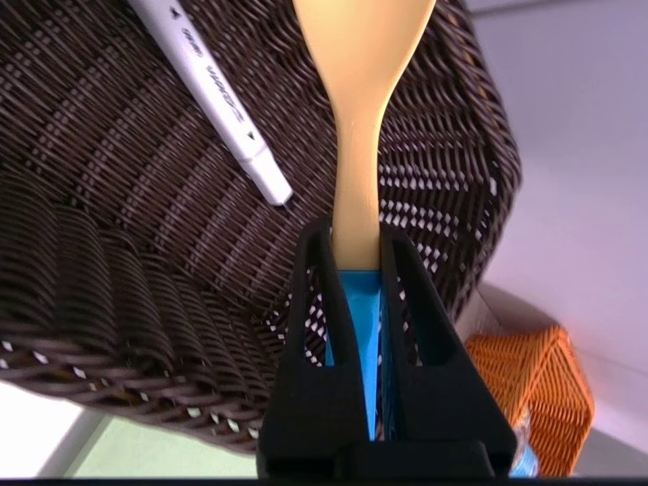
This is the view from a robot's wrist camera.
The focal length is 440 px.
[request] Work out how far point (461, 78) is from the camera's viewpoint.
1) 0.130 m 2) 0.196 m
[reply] 2)
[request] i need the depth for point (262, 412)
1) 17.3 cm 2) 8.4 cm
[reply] 1)
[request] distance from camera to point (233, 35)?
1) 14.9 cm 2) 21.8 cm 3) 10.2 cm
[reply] 2)
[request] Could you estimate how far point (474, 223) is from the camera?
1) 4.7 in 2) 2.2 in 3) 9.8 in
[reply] 3)
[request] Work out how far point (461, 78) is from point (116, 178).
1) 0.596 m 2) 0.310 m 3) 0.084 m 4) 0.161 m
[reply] 4)
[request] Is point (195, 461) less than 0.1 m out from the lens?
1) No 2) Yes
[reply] 1)
